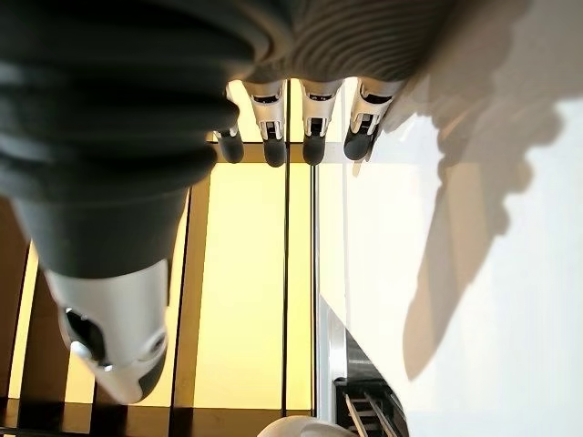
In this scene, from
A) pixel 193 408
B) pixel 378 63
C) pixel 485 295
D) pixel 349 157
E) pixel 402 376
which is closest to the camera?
pixel 485 295

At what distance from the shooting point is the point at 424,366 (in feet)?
0.306

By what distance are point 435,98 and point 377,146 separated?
0.172ft

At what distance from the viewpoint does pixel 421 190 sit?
0.299ft

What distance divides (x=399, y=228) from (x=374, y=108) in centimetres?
4.9

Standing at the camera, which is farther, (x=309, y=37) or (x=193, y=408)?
(x=193, y=408)

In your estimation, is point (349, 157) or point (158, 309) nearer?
point (158, 309)

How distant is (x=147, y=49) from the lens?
0.145 feet

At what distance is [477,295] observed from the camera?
6.6 cm

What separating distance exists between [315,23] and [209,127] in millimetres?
39

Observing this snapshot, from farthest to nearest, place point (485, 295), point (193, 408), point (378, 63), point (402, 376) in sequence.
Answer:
point (193, 408), point (402, 376), point (378, 63), point (485, 295)

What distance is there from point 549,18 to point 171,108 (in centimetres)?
6.4

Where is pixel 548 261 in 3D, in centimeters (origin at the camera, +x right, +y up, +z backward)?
(4.5, -0.5, -4.8)

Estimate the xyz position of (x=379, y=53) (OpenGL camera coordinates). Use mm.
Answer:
(28, 50, -81)

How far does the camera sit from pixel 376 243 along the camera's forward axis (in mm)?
137

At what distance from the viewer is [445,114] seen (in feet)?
0.252

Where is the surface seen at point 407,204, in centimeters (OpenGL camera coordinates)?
(4.5, 1.0, -10.1)

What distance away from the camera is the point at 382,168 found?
128 mm

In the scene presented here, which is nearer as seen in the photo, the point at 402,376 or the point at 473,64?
the point at 473,64

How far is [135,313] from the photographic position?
0.204 feet

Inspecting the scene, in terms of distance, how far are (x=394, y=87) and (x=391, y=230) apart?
53mm

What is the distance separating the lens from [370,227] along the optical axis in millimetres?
147

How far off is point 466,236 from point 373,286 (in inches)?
2.98
